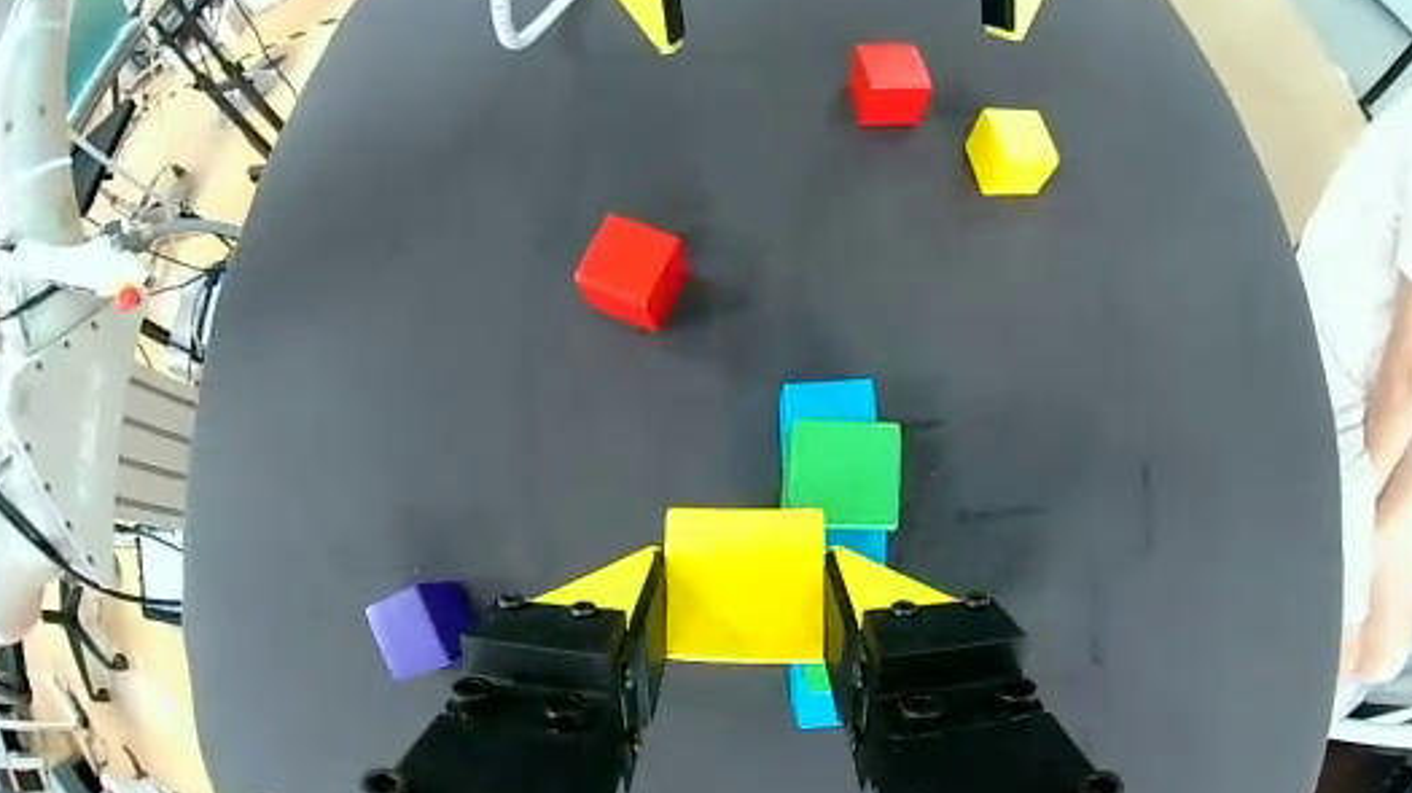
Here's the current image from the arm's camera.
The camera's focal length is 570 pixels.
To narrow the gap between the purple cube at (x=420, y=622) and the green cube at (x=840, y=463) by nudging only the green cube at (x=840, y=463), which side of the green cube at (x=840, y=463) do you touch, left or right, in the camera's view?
Right

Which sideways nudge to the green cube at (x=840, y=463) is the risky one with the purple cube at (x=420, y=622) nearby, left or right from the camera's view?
Left

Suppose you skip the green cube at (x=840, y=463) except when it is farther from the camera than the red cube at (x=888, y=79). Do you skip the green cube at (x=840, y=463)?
Yes

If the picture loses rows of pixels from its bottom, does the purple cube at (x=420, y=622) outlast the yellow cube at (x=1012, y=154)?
No

